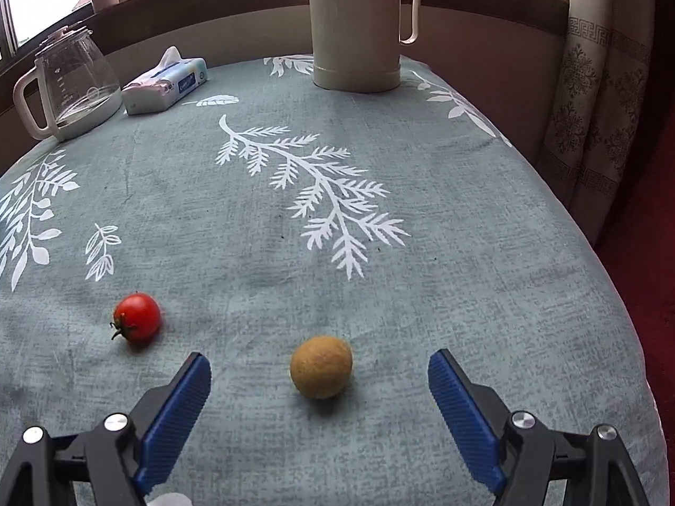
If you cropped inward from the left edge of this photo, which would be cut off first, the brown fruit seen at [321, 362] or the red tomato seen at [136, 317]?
The red tomato.
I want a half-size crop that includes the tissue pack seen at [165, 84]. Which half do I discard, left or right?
Right.
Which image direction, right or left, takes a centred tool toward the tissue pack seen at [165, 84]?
Left.
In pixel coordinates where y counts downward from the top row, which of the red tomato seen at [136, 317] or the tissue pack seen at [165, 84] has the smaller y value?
The tissue pack.
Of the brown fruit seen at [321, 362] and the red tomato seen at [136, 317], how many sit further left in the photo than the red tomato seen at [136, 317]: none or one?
None.
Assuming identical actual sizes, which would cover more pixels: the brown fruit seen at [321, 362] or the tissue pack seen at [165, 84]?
The brown fruit.
